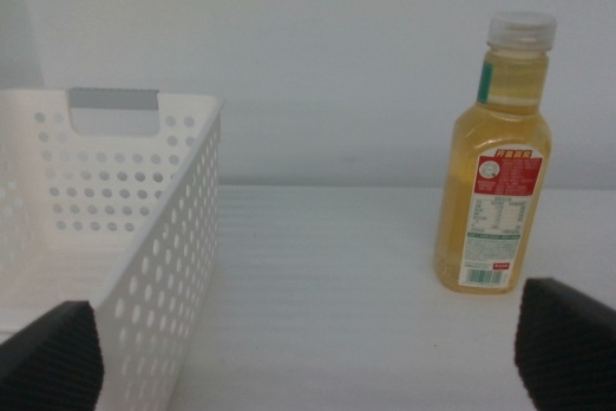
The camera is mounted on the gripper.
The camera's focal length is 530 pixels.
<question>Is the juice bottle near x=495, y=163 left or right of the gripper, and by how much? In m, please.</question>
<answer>Right by 0.135m</answer>
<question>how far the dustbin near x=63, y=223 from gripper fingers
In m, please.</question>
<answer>Roughly 0.387m</answer>
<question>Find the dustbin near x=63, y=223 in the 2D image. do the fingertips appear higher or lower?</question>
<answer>Lower</answer>
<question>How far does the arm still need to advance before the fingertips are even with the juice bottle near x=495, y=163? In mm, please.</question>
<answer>Roughly 238mm</answer>
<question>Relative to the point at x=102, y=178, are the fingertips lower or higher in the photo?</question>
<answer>Lower</answer>
